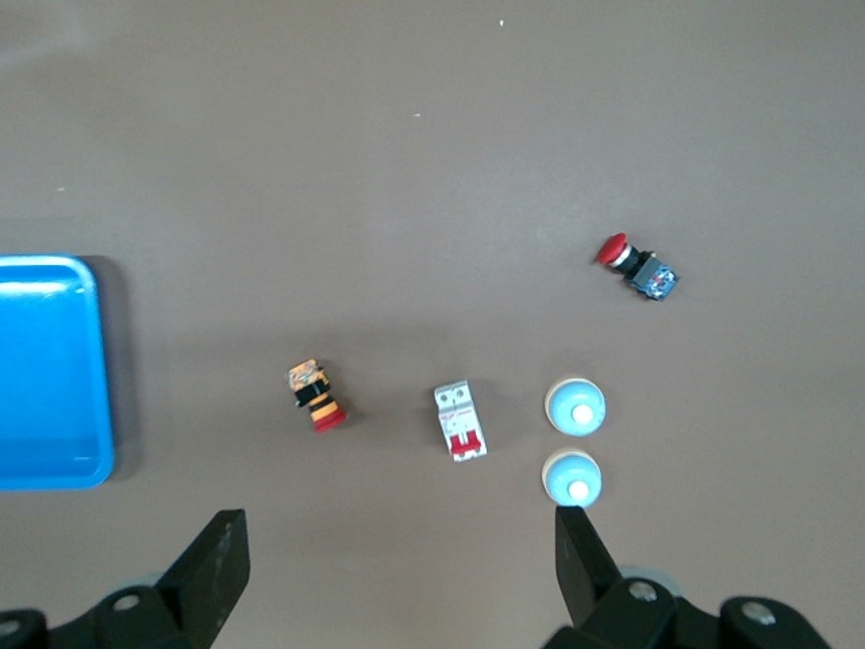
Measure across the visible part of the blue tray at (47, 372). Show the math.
Physical span ≈ 26.4 cm
Opposite edges: (57, 256), (57, 488)
Span in pixels = 488 − 256 = 232 px
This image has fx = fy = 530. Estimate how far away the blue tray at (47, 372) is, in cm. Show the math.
Depth = focal length × physical span / span in pixels = 530 × 26.4 / 232 = 60.3 cm
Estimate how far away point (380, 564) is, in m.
0.617
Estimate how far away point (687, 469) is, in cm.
58.9
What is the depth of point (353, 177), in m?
0.562
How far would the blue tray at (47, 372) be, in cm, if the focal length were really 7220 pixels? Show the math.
Depth = focal length × physical span / span in pixels = 7220 × 26.4 / 232 = 821.6 cm
